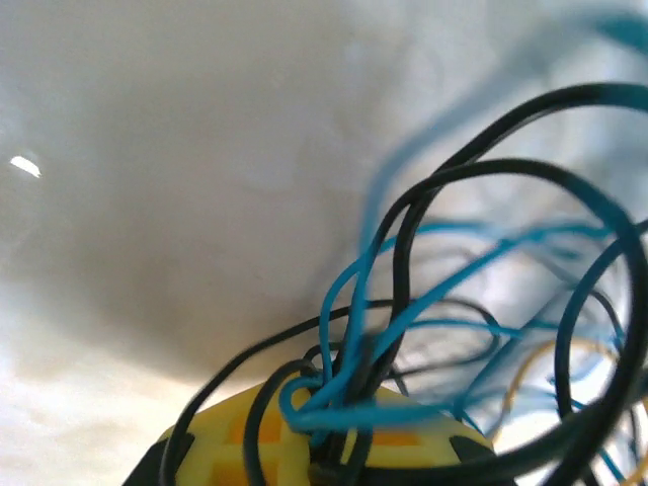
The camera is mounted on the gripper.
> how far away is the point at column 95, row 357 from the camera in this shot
7.9 centimeters
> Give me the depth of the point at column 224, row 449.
6.1 centimeters
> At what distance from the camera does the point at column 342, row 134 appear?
6.8 centimeters
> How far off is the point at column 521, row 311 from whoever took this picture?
10.8 centimeters
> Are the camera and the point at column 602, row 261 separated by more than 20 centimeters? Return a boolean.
false
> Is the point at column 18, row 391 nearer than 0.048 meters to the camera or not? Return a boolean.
false
